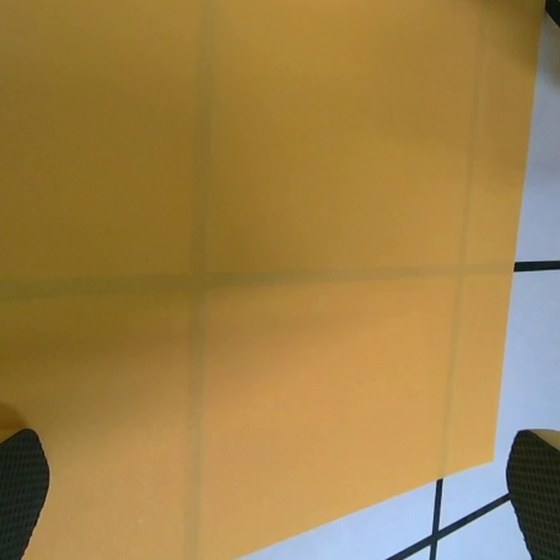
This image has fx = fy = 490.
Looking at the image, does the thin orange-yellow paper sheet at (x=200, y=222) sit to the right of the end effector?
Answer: No
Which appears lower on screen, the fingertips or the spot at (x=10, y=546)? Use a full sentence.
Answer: In the 2D image, the spot at (x=10, y=546) appears lower than the fingertips.
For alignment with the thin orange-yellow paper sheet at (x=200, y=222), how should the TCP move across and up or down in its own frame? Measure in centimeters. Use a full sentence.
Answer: In the tool frame, pointing the fingers straight at the thin orange-yellow paper sheet at (x=200, y=222) calls for a shift of 1.7 centimeters left and 3.4 centimeters up.
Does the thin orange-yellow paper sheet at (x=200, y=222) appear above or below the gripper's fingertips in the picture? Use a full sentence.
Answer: In the picture, the thin orange-yellow paper sheet at (x=200, y=222) is above the gripper's fingertips.
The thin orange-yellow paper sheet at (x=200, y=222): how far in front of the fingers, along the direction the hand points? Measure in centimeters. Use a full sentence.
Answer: The thin orange-yellow paper sheet at (x=200, y=222) lies ahead of the gripper tips, along the gripper axis, by 3.3 centimeters.
